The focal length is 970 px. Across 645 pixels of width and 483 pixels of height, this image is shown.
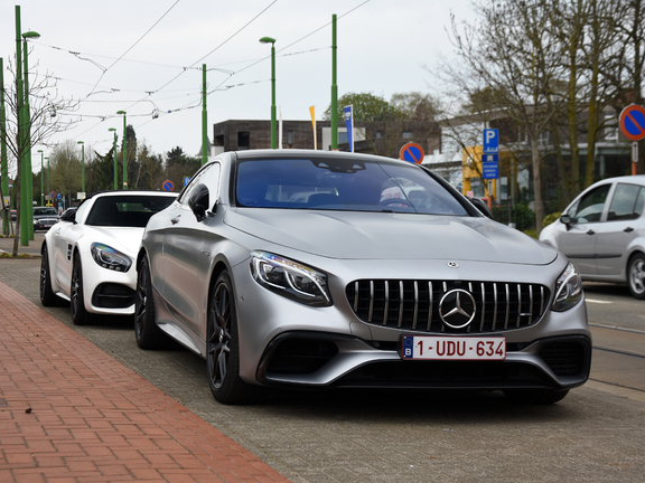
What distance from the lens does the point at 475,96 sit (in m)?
31.3

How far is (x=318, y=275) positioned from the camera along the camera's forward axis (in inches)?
191

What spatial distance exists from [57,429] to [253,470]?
3.79 feet

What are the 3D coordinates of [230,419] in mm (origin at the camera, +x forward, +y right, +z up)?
(5027, -476, -921)

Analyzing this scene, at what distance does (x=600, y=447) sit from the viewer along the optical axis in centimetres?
460

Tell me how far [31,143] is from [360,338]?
23.4 m

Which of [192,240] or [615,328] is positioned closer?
[192,240]

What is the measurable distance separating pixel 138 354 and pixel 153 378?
1.17 m

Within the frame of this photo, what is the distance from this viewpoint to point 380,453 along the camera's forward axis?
4377mm

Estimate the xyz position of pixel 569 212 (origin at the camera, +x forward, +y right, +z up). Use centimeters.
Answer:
(1478, 375, 43)

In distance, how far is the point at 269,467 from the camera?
4.04 metres

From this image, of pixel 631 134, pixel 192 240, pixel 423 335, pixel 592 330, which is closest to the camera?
pixel 423 335

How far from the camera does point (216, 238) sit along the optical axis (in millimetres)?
5700

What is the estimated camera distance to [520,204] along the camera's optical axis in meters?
45.1

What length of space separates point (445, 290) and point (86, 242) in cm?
541

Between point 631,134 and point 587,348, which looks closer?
point 587,348

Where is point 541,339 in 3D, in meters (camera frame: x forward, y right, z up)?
(5.02, 1.13, -0.51)

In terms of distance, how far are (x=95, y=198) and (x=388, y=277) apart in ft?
21.0

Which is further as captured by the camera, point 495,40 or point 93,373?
point 495,40

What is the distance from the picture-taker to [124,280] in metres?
9.12

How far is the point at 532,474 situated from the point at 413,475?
51 cm

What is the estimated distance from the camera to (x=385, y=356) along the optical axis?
4.81 meters

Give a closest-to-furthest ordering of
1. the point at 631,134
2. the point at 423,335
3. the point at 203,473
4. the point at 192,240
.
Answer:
the point at 203,473 < the point at 423,335 < the point at 192,240 < the point at 631,134
